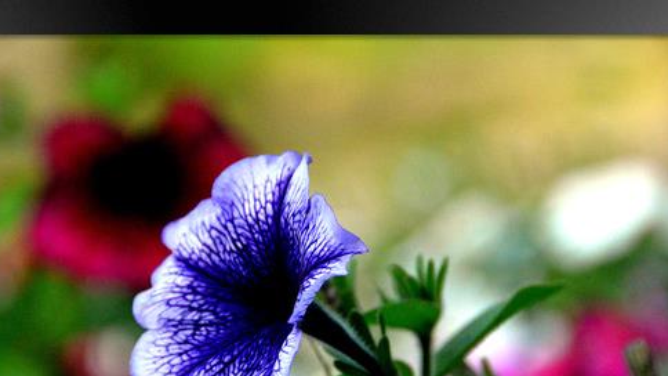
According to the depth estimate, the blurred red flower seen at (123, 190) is 595mm from the camera.
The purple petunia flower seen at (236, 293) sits 367mm from the camera.
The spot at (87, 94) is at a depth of 617mm.
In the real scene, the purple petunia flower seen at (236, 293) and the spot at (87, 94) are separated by 270mm, point to point.
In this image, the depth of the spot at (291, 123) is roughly 684mm.
